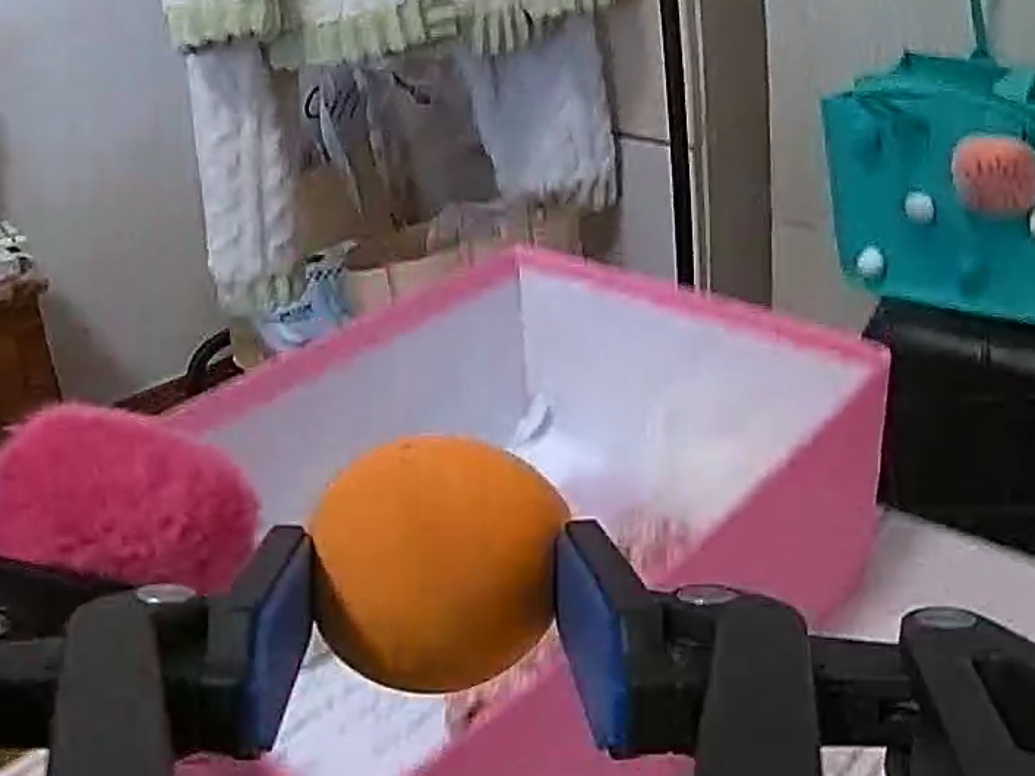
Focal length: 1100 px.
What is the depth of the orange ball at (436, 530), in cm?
15.0
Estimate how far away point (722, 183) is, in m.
1.46
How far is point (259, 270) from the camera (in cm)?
133.5
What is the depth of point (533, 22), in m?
1.38
